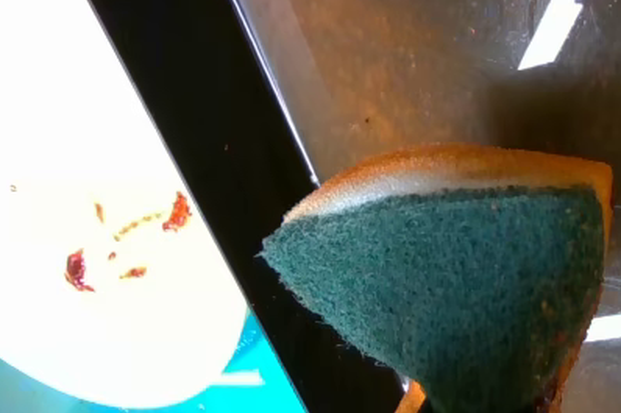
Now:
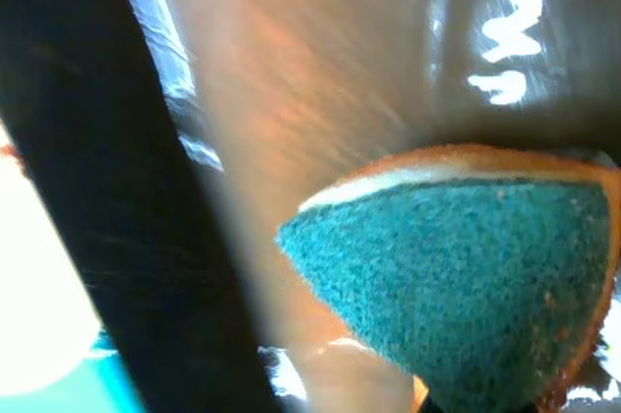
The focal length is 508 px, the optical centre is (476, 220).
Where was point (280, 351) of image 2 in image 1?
hidden
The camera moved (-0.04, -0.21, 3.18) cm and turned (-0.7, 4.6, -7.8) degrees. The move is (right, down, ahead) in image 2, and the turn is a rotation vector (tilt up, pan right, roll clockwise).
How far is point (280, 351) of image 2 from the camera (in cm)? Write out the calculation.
Same point in image 1: hidden, so can't triangulate
Estimated depth ≈ 14.1 cm
